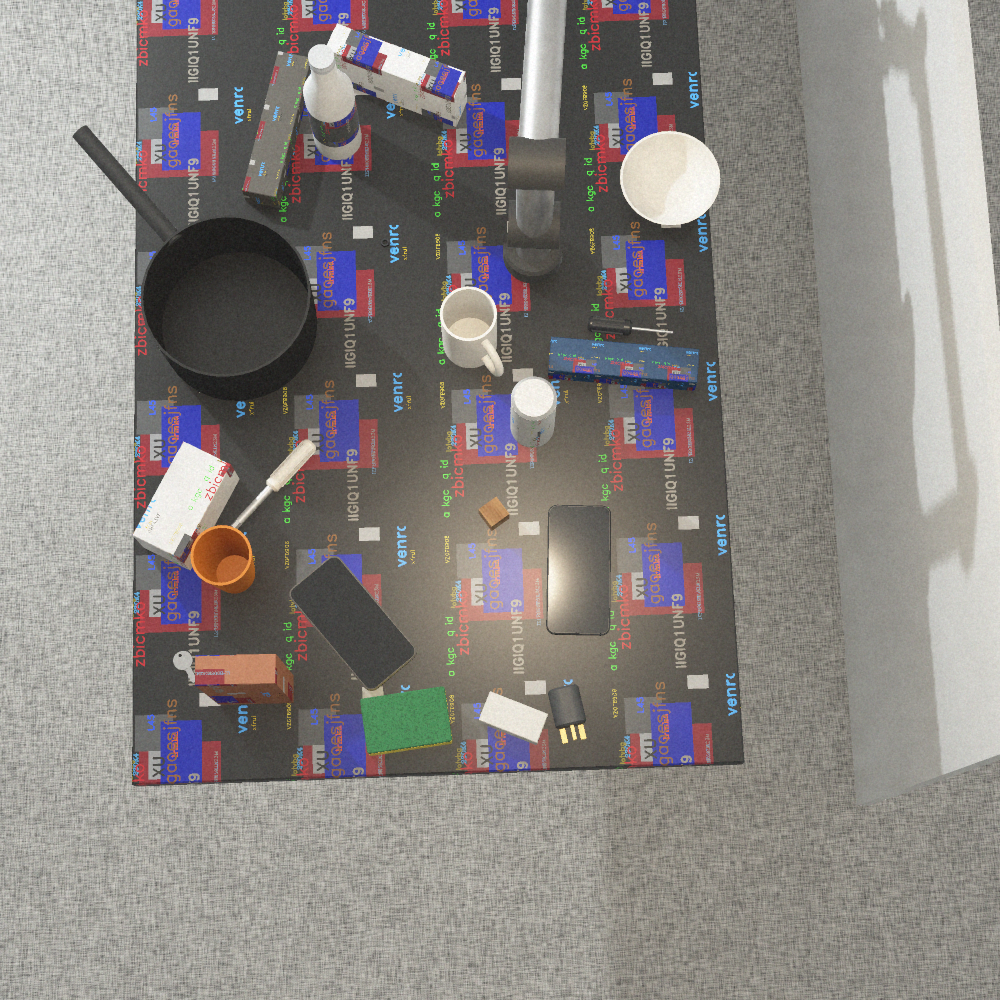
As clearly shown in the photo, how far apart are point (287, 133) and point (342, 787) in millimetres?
1108

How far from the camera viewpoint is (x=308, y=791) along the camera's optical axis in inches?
119.11

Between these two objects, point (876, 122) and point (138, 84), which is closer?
point (138, 84)

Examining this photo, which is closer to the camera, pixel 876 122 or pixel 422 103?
pixel 422 103

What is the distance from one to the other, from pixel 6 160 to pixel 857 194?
143.2 cm

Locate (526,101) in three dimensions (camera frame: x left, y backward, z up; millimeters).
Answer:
(-29, -2088, 432)

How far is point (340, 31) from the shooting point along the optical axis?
7.752 feet

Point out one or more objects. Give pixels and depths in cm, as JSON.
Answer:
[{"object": "bowl", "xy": [670, 178], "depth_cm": 241.1}, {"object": "box", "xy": [186, 504], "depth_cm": 224.7}]

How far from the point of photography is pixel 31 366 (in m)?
3.179

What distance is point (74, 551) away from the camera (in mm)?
3111

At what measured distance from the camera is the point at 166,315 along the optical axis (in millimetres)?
2373

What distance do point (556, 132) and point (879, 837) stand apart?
1.414m

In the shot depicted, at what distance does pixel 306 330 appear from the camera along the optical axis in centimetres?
228.4

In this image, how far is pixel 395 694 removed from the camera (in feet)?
7.352

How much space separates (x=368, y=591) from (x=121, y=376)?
3.430 ft

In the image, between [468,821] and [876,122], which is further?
[468,821]

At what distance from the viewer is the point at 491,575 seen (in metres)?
2.305

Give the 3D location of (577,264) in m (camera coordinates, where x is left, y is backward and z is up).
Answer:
(-0.096, -2.391, 0.293)
